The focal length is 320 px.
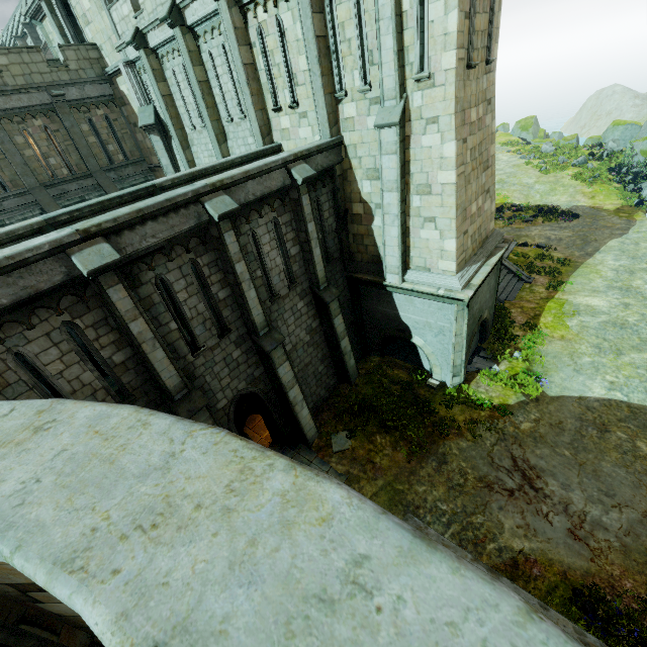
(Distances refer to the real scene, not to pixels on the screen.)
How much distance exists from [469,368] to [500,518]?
21.8ft

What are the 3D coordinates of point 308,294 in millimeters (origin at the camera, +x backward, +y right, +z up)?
(-12852, -582, 1145)

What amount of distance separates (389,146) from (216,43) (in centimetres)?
890

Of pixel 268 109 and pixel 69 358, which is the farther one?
pixel 268 109

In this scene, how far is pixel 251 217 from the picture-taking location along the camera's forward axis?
996 cm

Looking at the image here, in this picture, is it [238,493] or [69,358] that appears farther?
[69,358]

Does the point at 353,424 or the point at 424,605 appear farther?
the point at 353,424

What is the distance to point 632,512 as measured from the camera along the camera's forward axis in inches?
380

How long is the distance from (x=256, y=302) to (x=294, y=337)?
9.26 feet

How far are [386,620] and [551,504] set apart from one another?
12.5 meters

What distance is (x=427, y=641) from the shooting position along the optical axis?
0.94 m

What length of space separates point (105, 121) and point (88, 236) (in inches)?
698

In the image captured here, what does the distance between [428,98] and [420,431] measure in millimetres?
11221

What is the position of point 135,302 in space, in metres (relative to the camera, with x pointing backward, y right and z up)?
(-7.55, -4.38, 0.48)

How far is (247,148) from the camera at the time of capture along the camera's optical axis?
14984mm

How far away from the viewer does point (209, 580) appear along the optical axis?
1.16 metres

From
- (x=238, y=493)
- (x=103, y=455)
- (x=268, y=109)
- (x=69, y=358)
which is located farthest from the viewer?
(x=268, y=109)

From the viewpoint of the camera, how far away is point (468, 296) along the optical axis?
1105 cm

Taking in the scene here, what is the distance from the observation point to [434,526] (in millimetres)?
10336

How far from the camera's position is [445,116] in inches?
368

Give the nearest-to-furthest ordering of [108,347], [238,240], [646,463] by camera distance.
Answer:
1. [108,347]
2. [238,240]
3. [646,463]

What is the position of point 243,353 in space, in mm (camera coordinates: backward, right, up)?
(-10984, -2729, -1013)

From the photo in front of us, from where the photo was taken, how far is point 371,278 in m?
13.4
